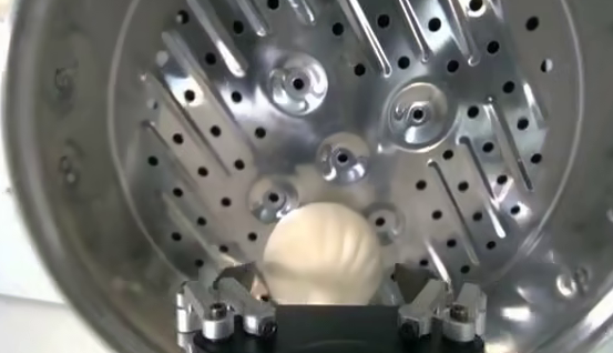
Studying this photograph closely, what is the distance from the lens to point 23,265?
439 mm

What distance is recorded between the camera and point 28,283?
0.446 metres

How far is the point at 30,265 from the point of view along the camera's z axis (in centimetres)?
44.0

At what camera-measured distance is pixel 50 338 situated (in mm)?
404
